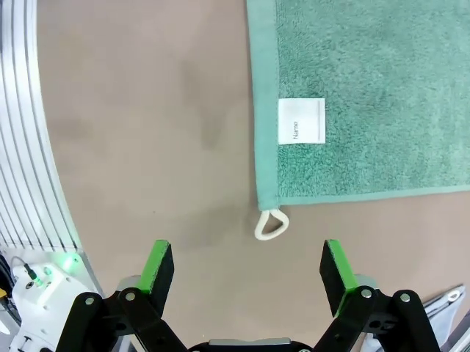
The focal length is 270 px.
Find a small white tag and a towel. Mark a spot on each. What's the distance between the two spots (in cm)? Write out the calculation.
Small white tag: at (301, 122), depth ≈ 18.1 cm
Towel: at (361, 81), depth ≈ 16.8 cm
Difference across the image ≈ 5.4 cm
Depth difference = 18.1 - 16.8 = 1.3 cm
Total distance = √(difference across the image² + depth difference²) = √(5.4² + 1.3²) = 5.6 cm
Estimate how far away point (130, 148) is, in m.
0.188
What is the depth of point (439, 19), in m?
0.142
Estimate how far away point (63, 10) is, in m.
0.140
